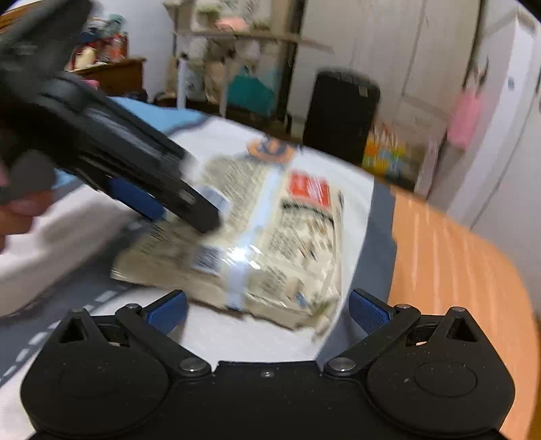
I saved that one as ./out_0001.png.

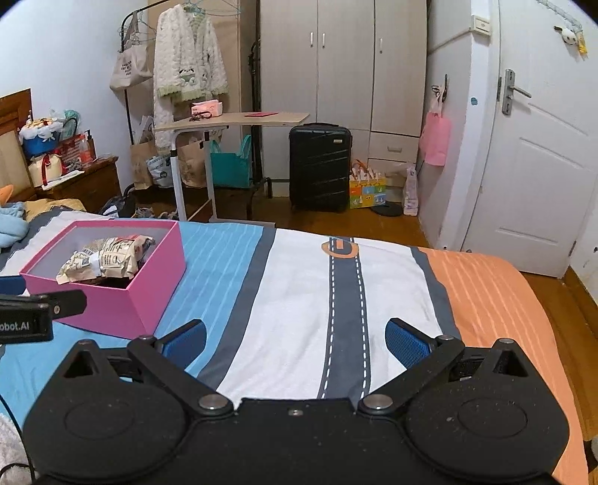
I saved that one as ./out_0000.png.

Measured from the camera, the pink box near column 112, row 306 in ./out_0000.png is 0.33m away.
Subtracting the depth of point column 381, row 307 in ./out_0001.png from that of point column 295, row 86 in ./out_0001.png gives 1.30m.
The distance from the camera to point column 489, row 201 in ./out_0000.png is 1.08m.
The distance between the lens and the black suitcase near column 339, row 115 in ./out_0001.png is 1.22m.
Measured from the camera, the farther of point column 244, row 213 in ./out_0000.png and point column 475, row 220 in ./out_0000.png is point column 244, row 213 in ./out_0000.png.
